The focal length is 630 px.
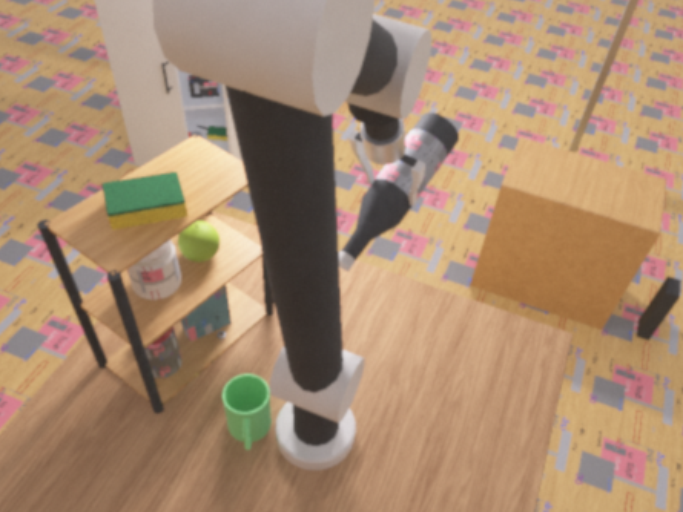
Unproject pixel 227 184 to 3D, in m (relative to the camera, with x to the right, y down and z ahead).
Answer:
(-0.179, -0.112, 1.021)

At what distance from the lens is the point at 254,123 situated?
489 mm

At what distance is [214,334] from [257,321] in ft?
0.292

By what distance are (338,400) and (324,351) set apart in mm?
133

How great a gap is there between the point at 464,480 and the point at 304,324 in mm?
517

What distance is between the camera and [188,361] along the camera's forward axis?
120.9cm

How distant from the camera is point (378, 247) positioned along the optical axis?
2.595 metres

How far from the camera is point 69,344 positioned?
86.44 inches

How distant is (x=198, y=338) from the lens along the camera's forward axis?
1.246 meters

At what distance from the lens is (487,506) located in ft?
3.421

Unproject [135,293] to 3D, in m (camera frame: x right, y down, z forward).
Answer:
(-0.348, 0.064, 1.088)

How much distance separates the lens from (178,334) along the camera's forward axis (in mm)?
1250

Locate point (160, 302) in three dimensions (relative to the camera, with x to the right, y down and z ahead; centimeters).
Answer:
(-30.4, 7.9, 107.7)

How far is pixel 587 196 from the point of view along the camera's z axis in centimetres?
208.2

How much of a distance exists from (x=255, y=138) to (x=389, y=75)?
267 millimetres

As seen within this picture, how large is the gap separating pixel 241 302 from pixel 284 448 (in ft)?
1.167

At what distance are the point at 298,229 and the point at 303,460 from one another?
1.934 feet

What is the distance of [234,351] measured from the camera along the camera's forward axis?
1.236 meters
